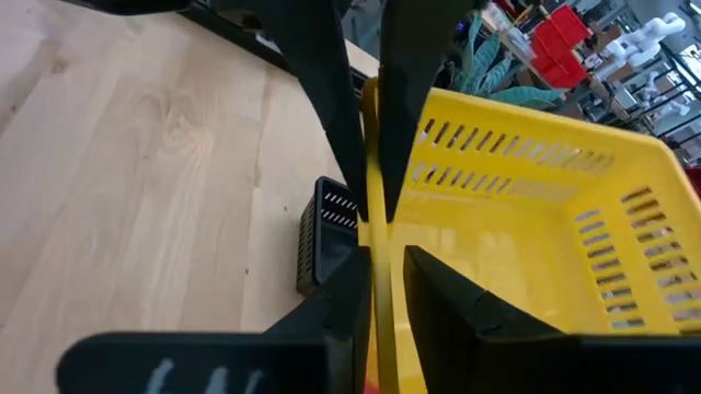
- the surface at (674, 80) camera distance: 324.6 centimetres.
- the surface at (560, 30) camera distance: 238.1 centimetres.
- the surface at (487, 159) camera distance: 18.5 centimetres.
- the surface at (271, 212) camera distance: 35.4 centimetres.
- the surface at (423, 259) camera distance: 9.2 centimetres.
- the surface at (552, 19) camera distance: 239.1 centimetres.
